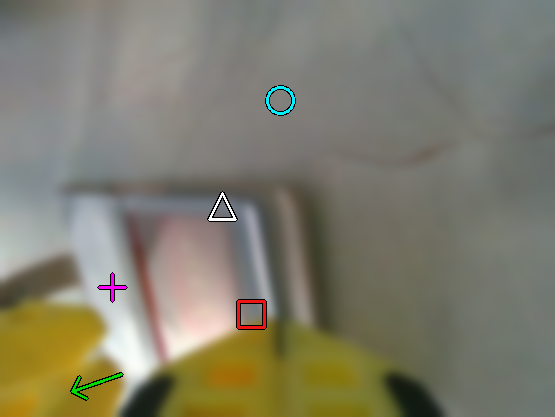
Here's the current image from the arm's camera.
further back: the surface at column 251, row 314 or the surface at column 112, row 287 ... the surface at column 112, row 287
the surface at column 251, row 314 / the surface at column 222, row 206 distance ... 3.4cm
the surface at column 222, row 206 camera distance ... 9.9cm
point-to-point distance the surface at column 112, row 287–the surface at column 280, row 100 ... 12.6cm
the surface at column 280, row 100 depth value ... 8.8cm
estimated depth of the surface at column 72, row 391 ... 10.3cm
